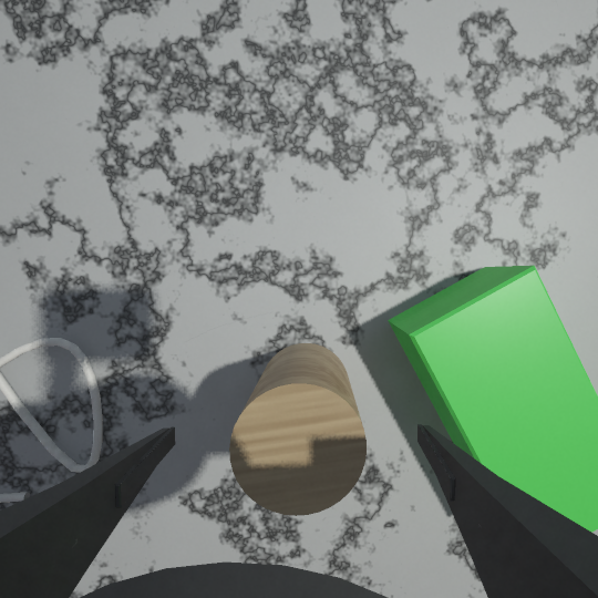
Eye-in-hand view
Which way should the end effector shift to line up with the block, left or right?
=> Right, judging by the image.
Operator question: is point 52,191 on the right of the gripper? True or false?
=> False
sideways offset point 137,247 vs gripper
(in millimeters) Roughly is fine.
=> Best guess: 87 mm to the left.
